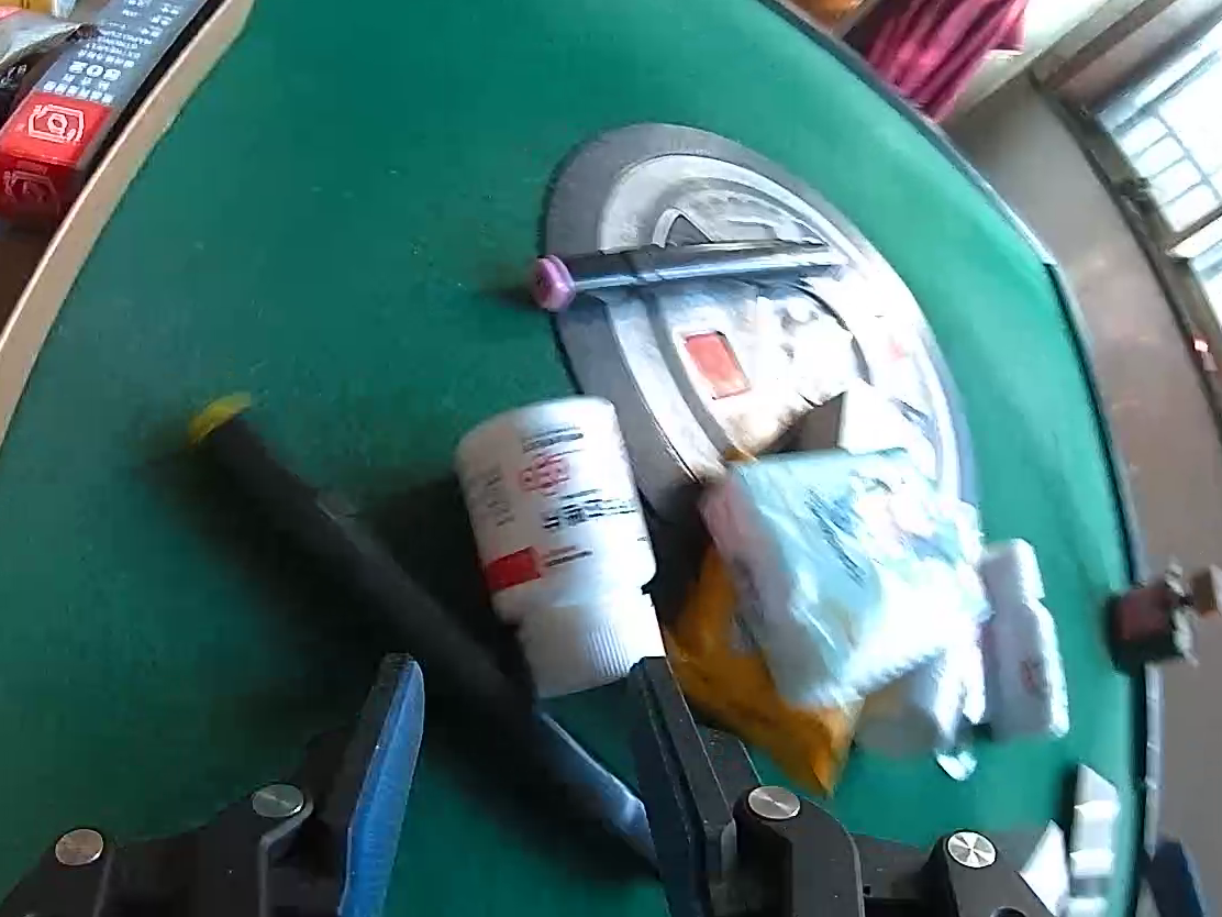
Input: To move the cardboard tray at 17,371 toward the middle of the image, do I slide it right or left?
Output: Right.
Input: Taking x as the pixel column, increasing rightward, which object would argmax over x return: the white pill bottle at 560,536 or the yellow cap at 223,418?
Output: The white pill bottle.
Input: If the yellow cap at 223,418 had been mistakenly moved to exactly where the white pill bottle at 560,536 is, which way would it need to go back in the image, left or right?
Output: Left.
